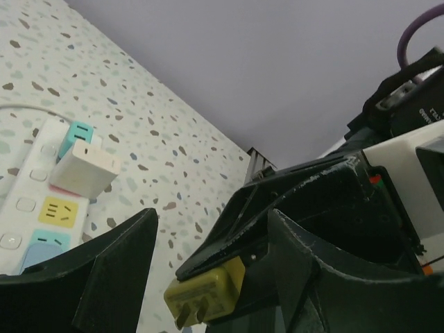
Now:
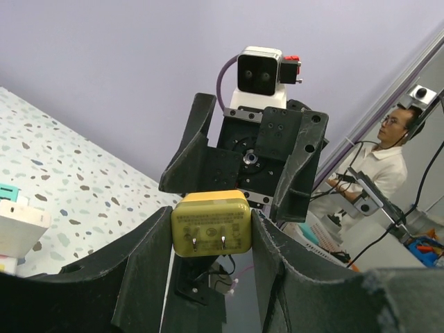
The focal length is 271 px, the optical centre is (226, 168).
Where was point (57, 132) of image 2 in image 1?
[132, 71]
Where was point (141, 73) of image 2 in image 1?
[223, 10]
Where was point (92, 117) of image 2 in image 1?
[167, 58]
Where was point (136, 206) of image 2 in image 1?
[202, 158]
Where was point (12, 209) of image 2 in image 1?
[85, 151]
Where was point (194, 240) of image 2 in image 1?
moved
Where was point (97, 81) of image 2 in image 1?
[175, 18]
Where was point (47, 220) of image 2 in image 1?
[117, 167]
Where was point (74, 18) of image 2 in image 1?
out of view
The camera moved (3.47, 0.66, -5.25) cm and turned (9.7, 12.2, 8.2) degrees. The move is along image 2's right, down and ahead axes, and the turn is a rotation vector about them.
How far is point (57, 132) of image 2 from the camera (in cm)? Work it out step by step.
Match in image 1: (132, 71)
Lens distortion: small
Corrected for the turn = (132, 71) rotated by (-9.7, -12.2, -8.2) degrees = (56, 132)
Parallax in x = 56 − 57 = -1 px, too small to triangulate
Depth by eye ≈ 65.6 cm
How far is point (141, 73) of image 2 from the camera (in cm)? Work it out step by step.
Match in image 1: (223, 10)
Lens distortion: small
Corrected for the turn = (223, 10) rotated by (-9.7, -12.2, -8.2) degrees = (148, 68)
Parallax in x = 148 − 141 = 7 px, too small to triangulate
Depth by eye ≈ 70.8 cm
